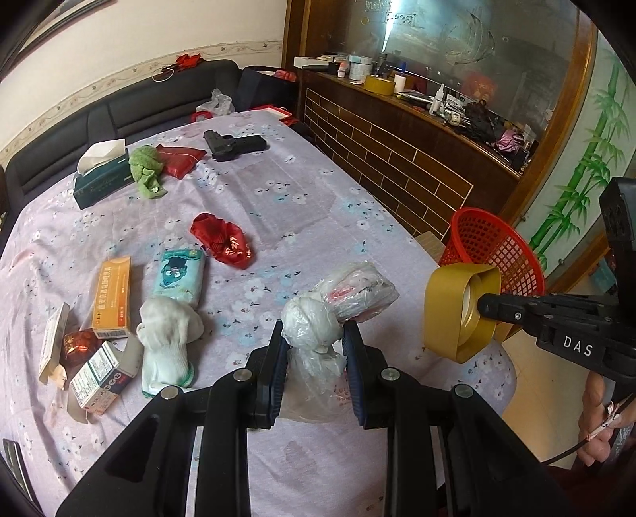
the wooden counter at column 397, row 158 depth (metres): 0.714
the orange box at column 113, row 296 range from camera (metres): 0.202
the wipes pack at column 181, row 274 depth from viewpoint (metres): 0.242
